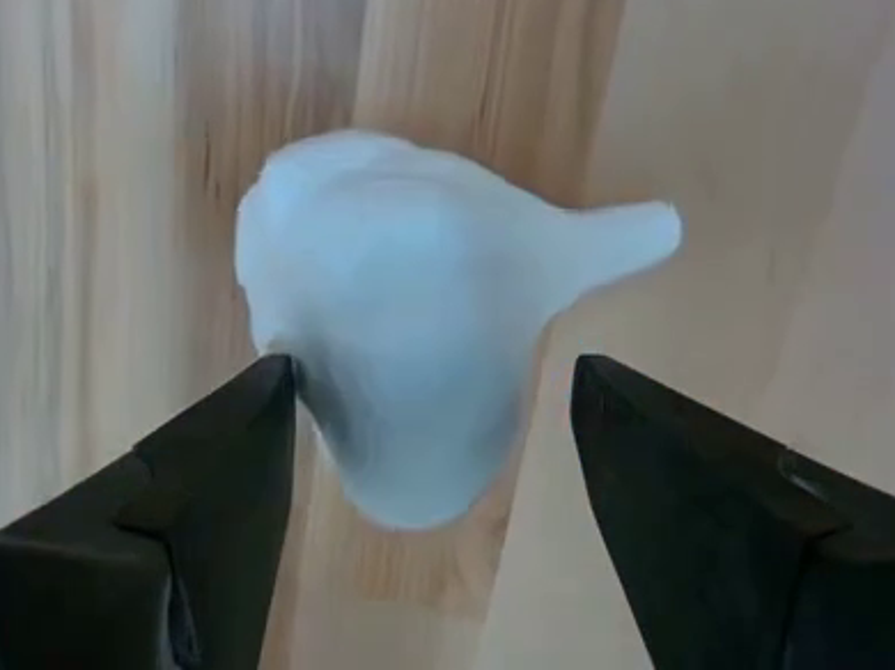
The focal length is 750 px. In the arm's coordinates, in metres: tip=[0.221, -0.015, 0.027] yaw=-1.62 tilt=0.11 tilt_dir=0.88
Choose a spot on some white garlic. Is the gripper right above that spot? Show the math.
White garlic: at (414, 349)
Spot straight below the gripper: (434, 392)
Offset right in the image: about -0.003 m
Offset up in the image: about 0.006 m
Image right, in the arm's axes = (cos(yaw), sin(yaw)) = (cos(-1.62), sin(-1.62)) = (-0.049, -0.999)
Image up, in the arm's axes = (-sin(yaw), cos(yaw)) = (0.999, -0.049)
Move = offset right * image right + offset up * image up = -0.003 * (-0.049, -0.999) + 0.006 * (0.999, -0.049) = (0.006, 0.003) m
New position = tip + move = (0.221, -0.015) + (0.006, 0.003) = (0.227, -0.012) m
Length of the move = sqrt(0.006^2 + 0.003^2) = 0.007 m
Lined up (within 0.02 m)? 0.007 < 0.02, so yes
